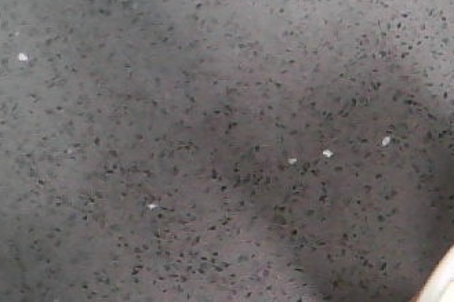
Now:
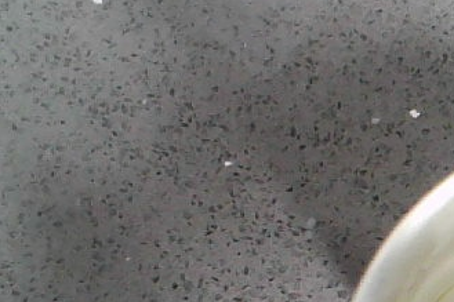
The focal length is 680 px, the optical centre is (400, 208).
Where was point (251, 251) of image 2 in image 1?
[177, 288]
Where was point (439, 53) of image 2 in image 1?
[348, 98]
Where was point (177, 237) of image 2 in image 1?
[104, 278]
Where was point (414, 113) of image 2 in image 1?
[327, 153]
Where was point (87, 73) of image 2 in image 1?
[13, 126]
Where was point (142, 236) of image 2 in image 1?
[70, 278]
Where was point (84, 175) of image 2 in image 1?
[12, 223]
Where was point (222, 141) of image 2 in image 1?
[146, 185]
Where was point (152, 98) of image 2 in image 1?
[78, 147]
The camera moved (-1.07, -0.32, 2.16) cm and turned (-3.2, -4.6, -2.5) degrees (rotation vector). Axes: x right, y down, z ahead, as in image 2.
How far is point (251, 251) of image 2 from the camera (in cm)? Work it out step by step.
Same point in image 1: (177, 288)
Lens distortion: small
Without the rotation = (177, 288) rotated by (3.2, 4.6, 2.5) degrees = (235, 240)
Shift in x = 235 − 251 = -16 px
Pixels from centre = 235 − 400 = -165 px
Depth = (focal length × move right − pixels from centre × move ahead) ÷ shift = (680 × (-1.07) − (-165) × 2.16) ÷ (-16) = (-727.6 − (-356.4)) ÷ (-16) = -371.2 ÷ (-16) = 23.2 cm
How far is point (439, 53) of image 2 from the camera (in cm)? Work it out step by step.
Same point in image 1: (348, 98)
Lens distortion: small
Without the rotation = (348, 98) rotated by (3.2, 4.6, 2.5) degrees = (408, 58)
Shift in x = 408 − 439 = -31 px
Pixels from centre = 408 − 400 = 8 px
Depth = (focal length × move right − pixels from centre × move ahead) ÷ shift = (680 × (-1.07) − 8 × 2.16) ÷ (-31) = (-727.6 − 17.28) ÷ (-31) = -744.88 ÷ (-31) = 24.0 cm
